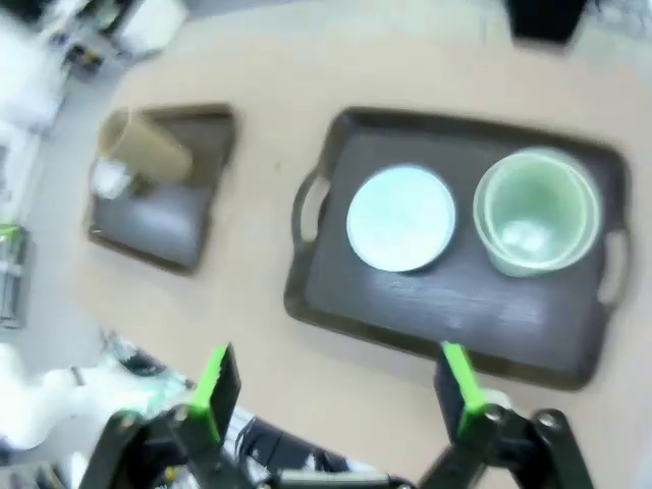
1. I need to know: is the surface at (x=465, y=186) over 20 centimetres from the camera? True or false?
True.
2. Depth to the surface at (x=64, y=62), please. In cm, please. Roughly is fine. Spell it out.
Two hundred thirty centimetres.
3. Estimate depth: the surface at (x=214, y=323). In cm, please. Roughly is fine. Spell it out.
Fifty-four centimetres.
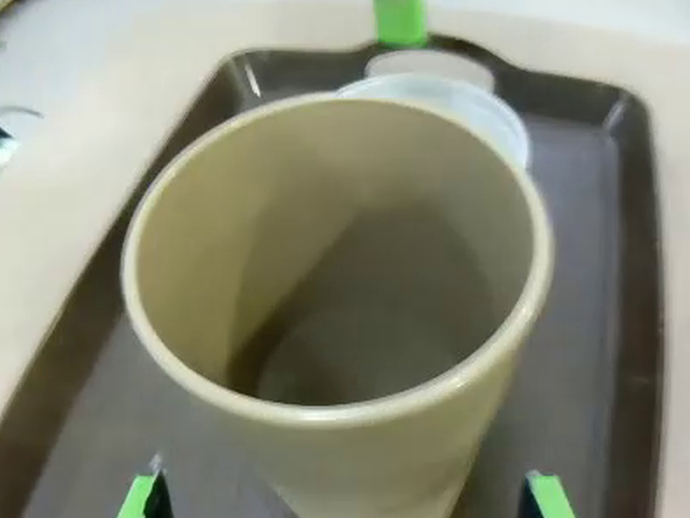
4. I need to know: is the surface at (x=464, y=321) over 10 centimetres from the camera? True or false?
True.
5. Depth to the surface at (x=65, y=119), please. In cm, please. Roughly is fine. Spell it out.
Forty-six centimetres.
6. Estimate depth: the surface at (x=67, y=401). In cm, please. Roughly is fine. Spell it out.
Twenty-nine centimetres.
